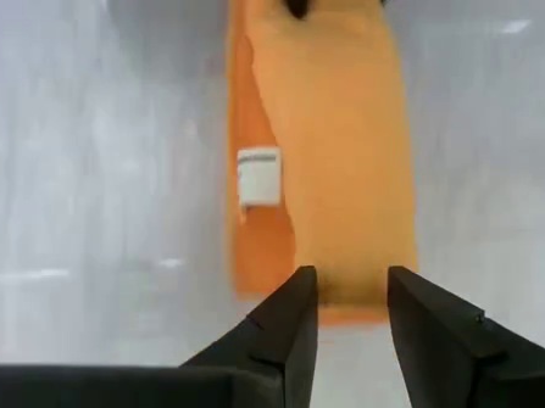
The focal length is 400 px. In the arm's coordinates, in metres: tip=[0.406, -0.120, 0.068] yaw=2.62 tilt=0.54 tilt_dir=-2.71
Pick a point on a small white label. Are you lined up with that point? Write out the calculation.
Small white label: pixel (259, 160)
Spot straight below the gripper: (337, 288)
Gap right in the image ≈ -0.022 m
Gap up in the image ≈ 0.043 m
Image right, in the arm's axes = (cos(yaw), sin(yaw)) = (cos(2.62), sin(2.62)) = (-0.867, 0.498)
Image up, in the arm's axes = (-sin(yaw), cos(yaw)) = (-0.498, -0.867)
Move = gap right × image right + gap up × image up = -0.022 × (-0.867, 0.498) + 0.043 × (-0.498, -0.867) = (-0.002, -0.048) m
Target = tip + move = (0.406, -0.120) + (-0.002, -0.048) = (0.404, -0.168) m
Distance to move = √((-0.002)² + (-0.048)²) = 0.048 m
Lined up (within 0.02 m)? 0.048 ≥ 0.02, so no
